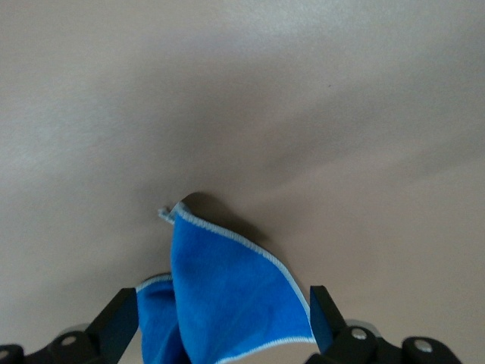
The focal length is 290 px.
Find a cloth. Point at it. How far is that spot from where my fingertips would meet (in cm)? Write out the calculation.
Where the fingertips would meet: at (225, 290), depth ≈ 16.4 cm
Cloth: at (229, 302), depth ≈ 22.9 cm
Ahead = object depth - fingertip depth = 22.9 - 16.4 = 6.5 cm
Right of the fingertips ≈ 0.0 cm
Down from the fingertips ≈ 3.4 cm
Total distance = √(ahead² + right² + down²) = √(6.5² + 0.0² + 3.4²) = 7.3 cm
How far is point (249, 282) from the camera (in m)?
0.243
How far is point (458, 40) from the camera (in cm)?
18.0
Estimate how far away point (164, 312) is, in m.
0.257
